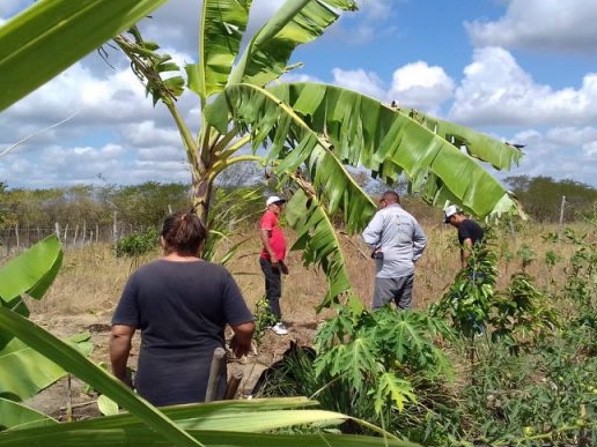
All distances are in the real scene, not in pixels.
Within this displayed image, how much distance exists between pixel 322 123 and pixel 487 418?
226cm

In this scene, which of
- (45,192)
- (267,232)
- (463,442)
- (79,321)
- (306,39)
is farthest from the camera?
(45,192)

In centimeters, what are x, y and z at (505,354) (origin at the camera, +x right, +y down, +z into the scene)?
(128, 81, 435)

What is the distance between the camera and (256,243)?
16.9m

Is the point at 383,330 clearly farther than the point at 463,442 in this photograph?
Yes

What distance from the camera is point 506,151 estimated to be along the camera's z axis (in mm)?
4980

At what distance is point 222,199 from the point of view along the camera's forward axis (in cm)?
629

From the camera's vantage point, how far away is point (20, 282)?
3423mm

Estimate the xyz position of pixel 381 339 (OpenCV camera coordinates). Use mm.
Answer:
(526, 735, 4470)

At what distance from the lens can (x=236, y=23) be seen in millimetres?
5845

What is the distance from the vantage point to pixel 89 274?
13640 millimetres

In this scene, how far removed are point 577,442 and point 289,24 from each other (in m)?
3.68

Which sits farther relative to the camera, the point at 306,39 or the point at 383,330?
the point at 306,39

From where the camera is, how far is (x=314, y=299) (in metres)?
11.8

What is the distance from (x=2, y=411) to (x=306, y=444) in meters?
2.73

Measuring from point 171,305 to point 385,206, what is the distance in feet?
15.7

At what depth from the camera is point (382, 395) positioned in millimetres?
4320

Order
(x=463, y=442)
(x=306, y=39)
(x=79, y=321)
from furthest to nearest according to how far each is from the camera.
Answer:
(x=79, y=321) > (x=306, y=39) > (x=463, y=442)

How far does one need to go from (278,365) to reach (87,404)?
63.7 inches

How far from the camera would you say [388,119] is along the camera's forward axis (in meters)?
4.95

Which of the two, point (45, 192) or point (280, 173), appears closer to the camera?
point (280, 173)

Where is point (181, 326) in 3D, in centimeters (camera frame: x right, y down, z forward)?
(-58, 51, 348)

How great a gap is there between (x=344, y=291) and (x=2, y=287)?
2.43m
